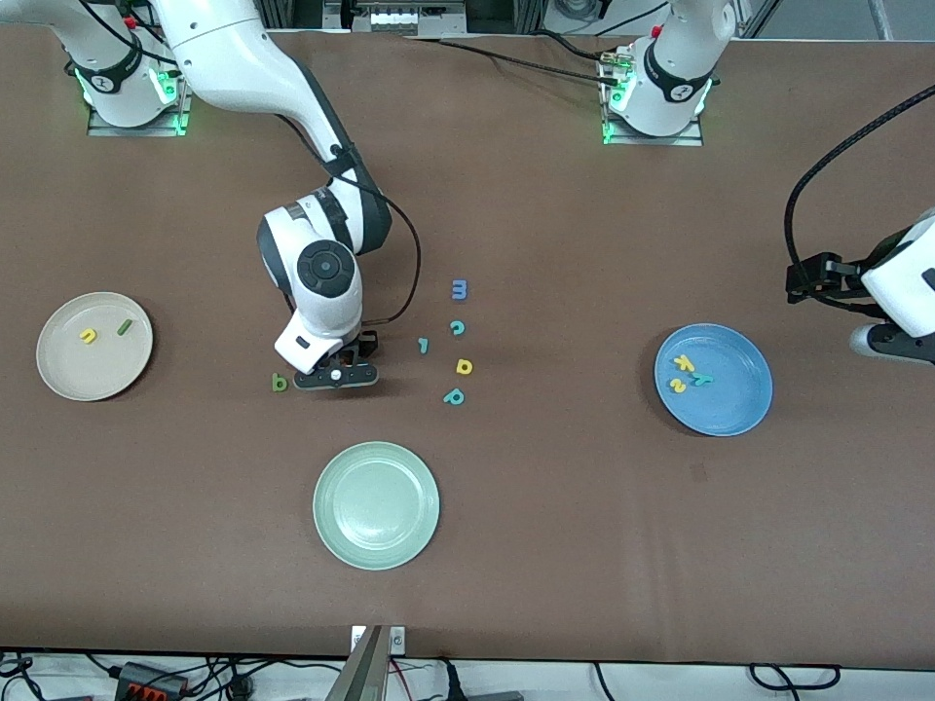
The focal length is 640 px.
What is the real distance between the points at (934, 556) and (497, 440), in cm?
70.4
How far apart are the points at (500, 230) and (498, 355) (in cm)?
25.0
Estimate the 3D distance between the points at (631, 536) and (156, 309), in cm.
89.6
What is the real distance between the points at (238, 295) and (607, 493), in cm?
72.1
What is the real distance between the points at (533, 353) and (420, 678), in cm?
55.4
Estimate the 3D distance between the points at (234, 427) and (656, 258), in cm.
81.7
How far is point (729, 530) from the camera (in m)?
1.01
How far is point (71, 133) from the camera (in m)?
1.26
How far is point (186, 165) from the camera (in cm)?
123.6
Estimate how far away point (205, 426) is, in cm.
107.4
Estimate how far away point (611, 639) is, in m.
0.96
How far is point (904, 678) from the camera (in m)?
0.95
